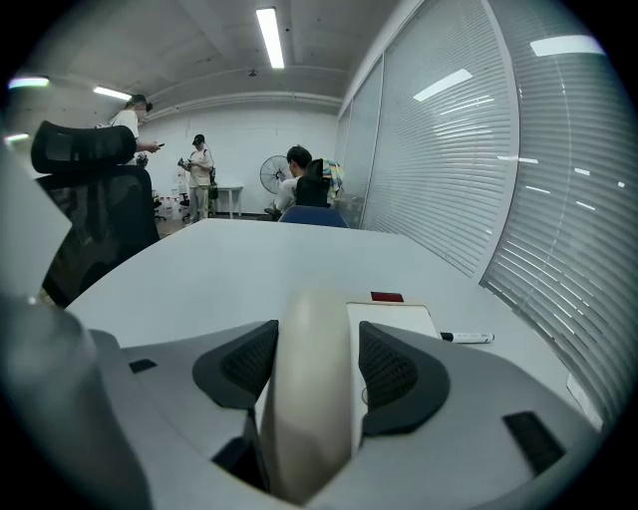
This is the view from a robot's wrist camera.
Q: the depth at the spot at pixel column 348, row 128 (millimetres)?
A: Maybe 1833 mm.
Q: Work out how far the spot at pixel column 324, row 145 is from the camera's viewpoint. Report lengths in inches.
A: Roughly 111.5 in.
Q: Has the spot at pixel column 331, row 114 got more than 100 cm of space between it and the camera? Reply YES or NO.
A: YES.
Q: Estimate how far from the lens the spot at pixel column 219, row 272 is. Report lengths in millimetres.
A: Close to 264 mm.
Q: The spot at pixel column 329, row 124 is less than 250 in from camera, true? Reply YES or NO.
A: YES.
